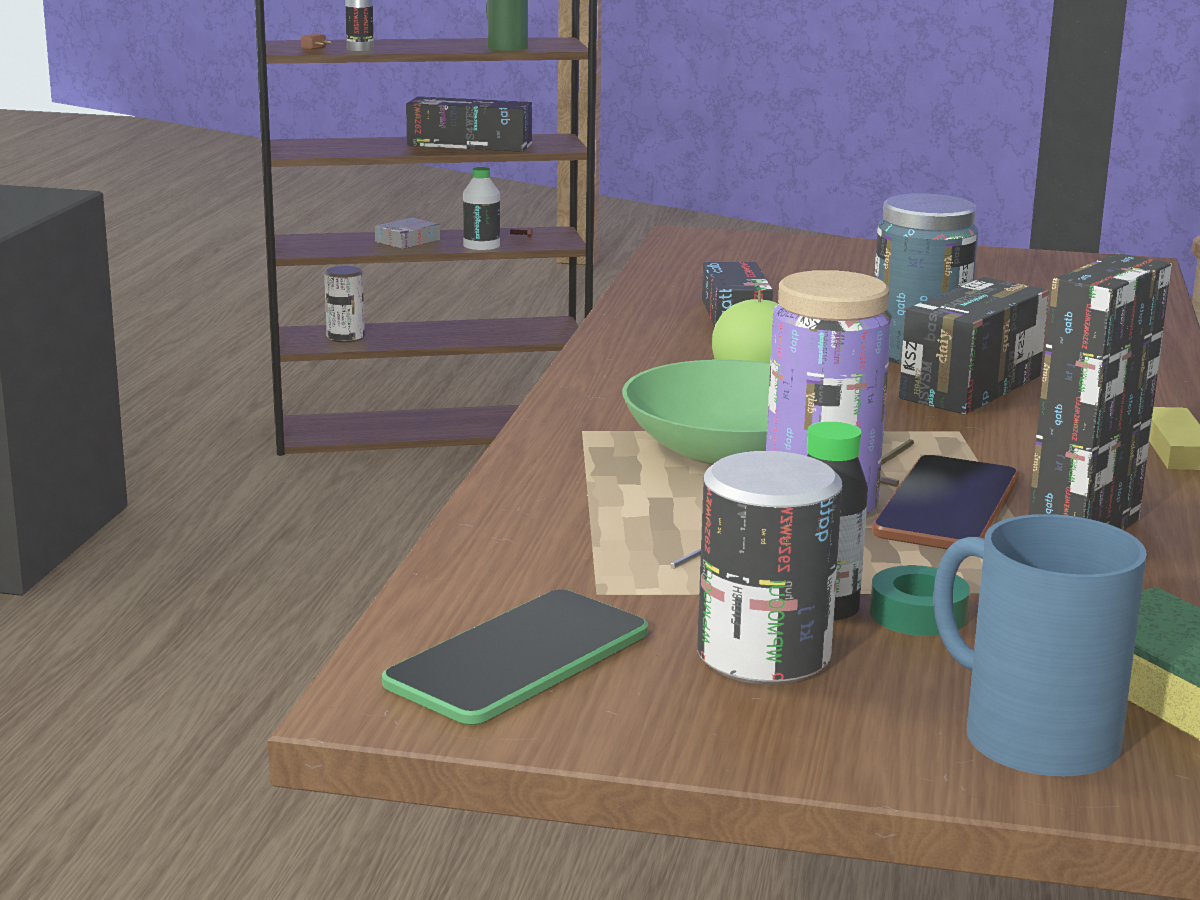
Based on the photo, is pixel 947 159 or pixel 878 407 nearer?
pixel 878 407

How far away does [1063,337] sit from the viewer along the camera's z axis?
1.14 m

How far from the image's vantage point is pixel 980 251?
189.8 centimetres

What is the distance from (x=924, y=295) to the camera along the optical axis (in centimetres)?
151.0

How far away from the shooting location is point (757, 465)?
101.1cm

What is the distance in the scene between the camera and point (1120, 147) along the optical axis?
428.5 cm

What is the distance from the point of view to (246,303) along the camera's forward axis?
4103mm

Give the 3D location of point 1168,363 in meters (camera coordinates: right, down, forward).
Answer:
(0.473, -0.072, 1.557)

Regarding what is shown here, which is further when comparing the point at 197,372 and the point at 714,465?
the point at 197,372

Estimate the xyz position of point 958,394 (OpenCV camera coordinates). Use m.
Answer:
(0.273, -0.042, 1.425)

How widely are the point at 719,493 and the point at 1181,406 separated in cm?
61.3

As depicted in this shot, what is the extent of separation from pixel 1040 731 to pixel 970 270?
0.67 m

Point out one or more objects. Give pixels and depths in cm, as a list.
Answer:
- mug (1048,640): 90.0 cm
- jar (830,363): 117.5 cm

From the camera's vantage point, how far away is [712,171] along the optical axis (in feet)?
16.16

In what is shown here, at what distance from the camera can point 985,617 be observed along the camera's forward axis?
92.7 cm

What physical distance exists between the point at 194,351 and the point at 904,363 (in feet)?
8.39

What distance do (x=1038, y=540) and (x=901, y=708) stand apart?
11.5 cm
